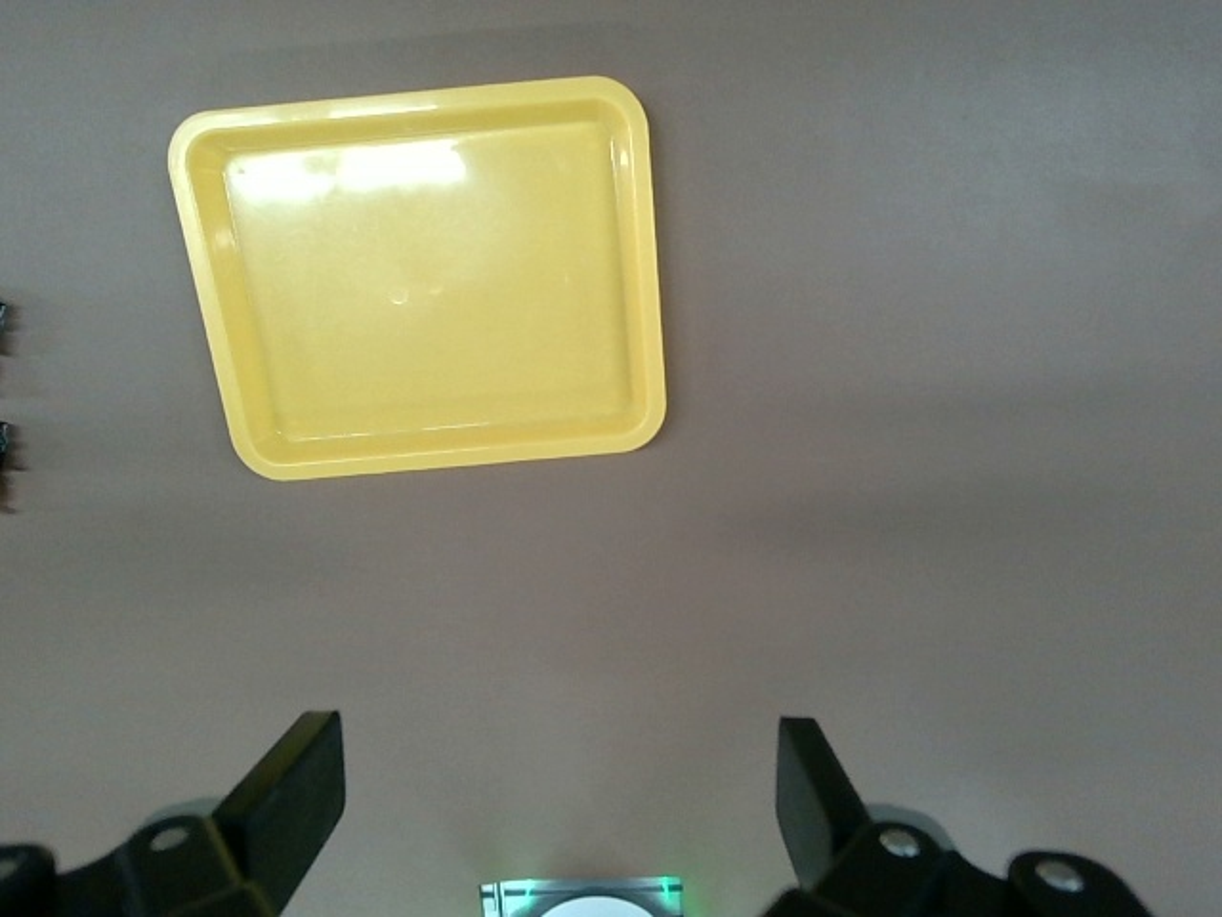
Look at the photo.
Operator: I'm curious how wide the shallow yellow plastic tray is. Reply in plain English.
Robot: Around 0.333 metres across.
